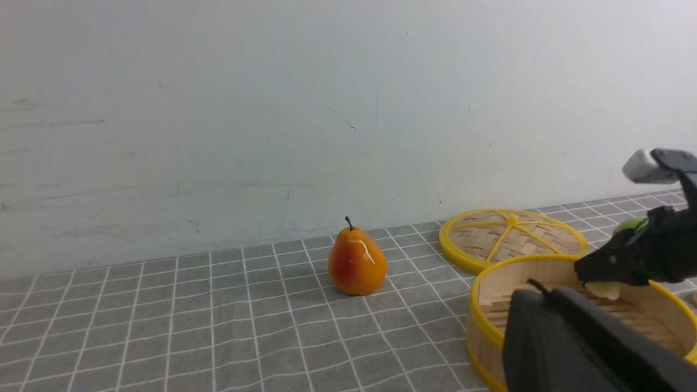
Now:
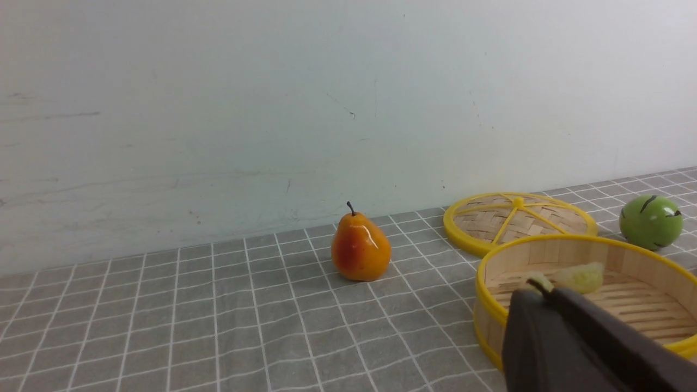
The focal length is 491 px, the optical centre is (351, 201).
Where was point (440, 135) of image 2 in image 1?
[438, 152]
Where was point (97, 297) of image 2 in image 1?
[96, 304]
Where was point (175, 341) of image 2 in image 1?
[172, 351]
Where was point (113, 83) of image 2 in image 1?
[118, 93]
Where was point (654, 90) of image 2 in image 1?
[649, 112]
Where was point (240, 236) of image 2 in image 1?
[238, 246]
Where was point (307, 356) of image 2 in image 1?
[302, 370]
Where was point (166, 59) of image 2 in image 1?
[171, 71]
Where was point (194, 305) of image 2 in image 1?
[191, 315]
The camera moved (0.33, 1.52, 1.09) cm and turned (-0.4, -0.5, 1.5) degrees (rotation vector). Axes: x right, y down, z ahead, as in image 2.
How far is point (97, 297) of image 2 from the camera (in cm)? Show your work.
In image 1: (96, 304)
Lens distortion: small
Corrected for the turn = (96, 304) rotated by (0.4, 0.5, -1.5) degrees = (105, 307)
Disparity in y = 307 - 297 = 10 px
Pixels from centre = 307 - 201 = 106 px
Depth = (focal length * move down - pixels from centre * move ahead) / disparity = (491 * 1.52 - 106 * 1.09) / 10 = (746.32 - 115.54) / 10 = 630.78 / 10 = 63.1 cm
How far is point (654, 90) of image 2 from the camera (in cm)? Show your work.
In image 1: (649, 112)
Lens distortion: small
Corrected for the turn = (649, 112) rotated by (0.4, 0.5, -1.5) degrees = (653, 100)
Disparity in y = 100 - 90 = 10 px
Pixels from centre = 100 - 201 = -101 px
Depth = (focal length * move down - pixels from centre * move ahead) / disparity = (491 * 1.52 - (-101) * 1.09) / 10 = (746.32 - (-110.09)) / 10 = 856.41 / 10 = 85.6 cm
